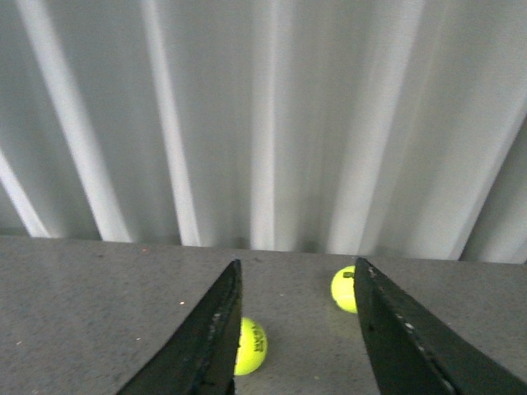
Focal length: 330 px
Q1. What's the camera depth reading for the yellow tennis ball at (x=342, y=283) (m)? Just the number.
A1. 0.493

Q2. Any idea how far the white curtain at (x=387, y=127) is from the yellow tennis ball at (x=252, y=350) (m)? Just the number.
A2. 0.349

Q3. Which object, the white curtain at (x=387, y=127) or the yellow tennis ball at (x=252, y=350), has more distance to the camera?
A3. white curtain

